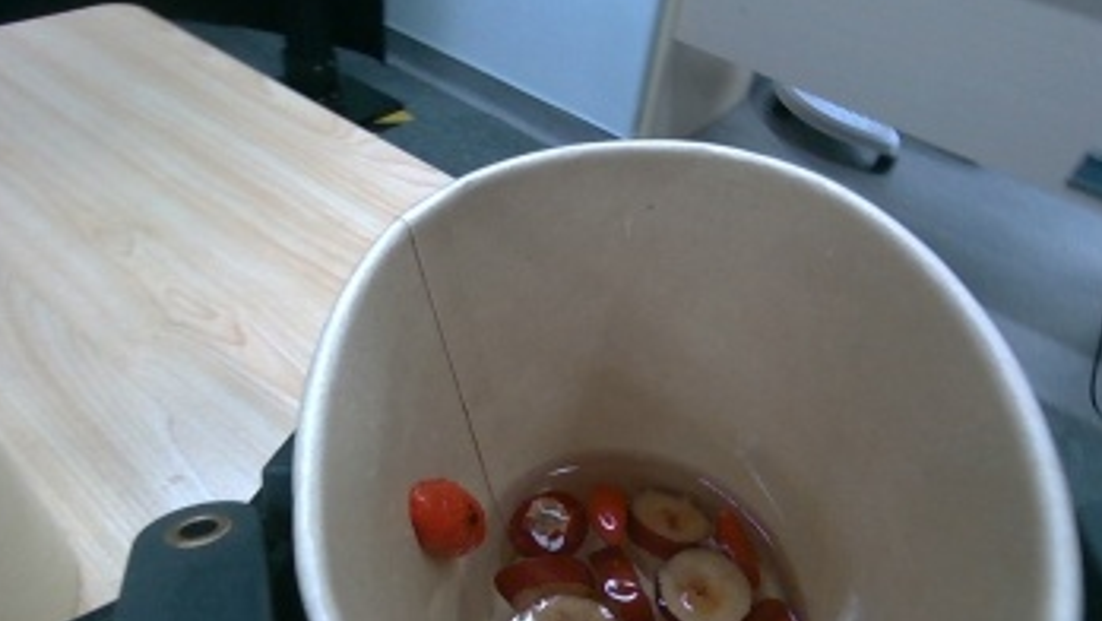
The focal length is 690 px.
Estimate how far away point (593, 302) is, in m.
0.117
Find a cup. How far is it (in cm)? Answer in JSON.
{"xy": [691, 445], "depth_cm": 14.1}
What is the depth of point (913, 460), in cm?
8.5
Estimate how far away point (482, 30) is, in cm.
167.1
